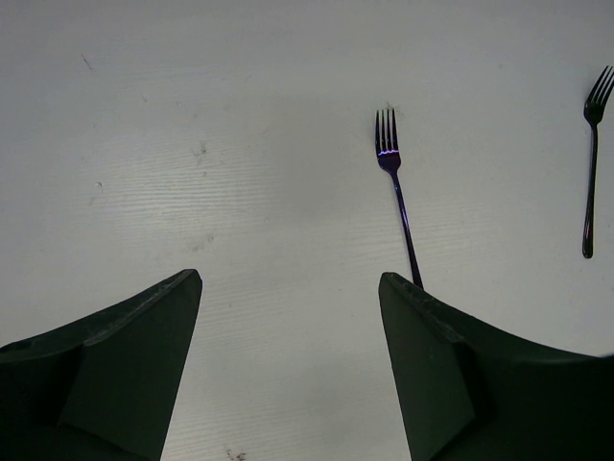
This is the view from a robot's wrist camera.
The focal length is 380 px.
How far does the camera sit from point x=551, y=82 in mm?
Answer: 411 millimeters
Is point x=103, y=288 less than 130 millimeters away from where the picture was taken? (yes/no)
Answer: no
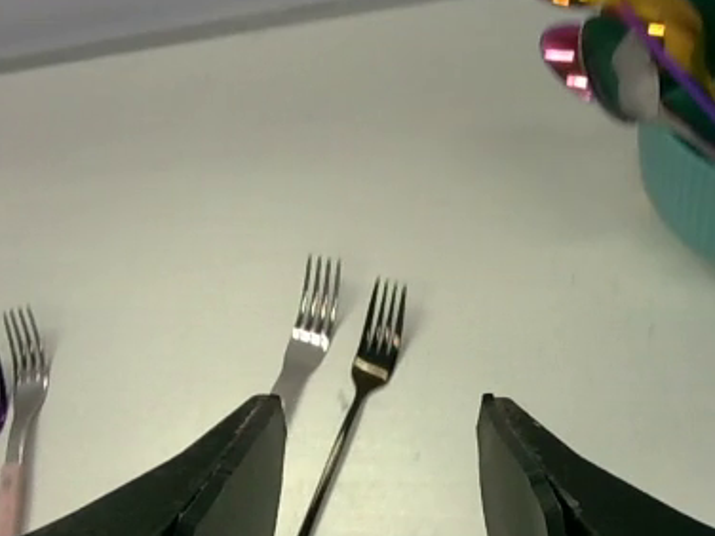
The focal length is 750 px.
How far does the camera sit from point x=92, y=223 in mm?
Answer: 530 millimeters
Is point x=687, y=65 less than 600 millimeters away from where the picture was taken? (yes/no)
Answer: yes
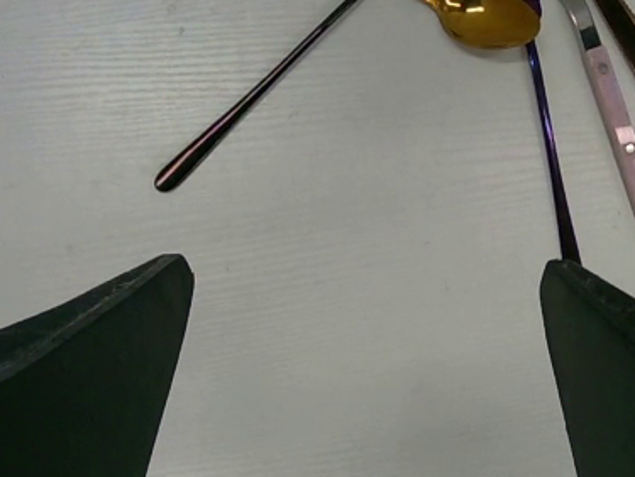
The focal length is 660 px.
How far does the camera sit from point x=144, y=335 in mm?
Answer: 130 millimeters
Is point x=364, y=24 less than 170 millimeters away from where the picture was taken? (yes/no)
Answer: no
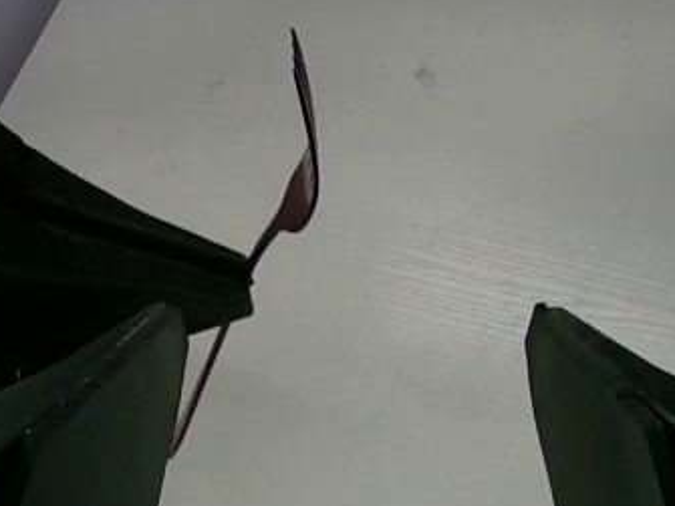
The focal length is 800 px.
How far does the camera sit from point x=319, y=59 in mm?
Answer: 617 millimeters
Is point x=498, y=198 less than 200 millimeters away from where the picture was taken? (yes/no)
Answer: no
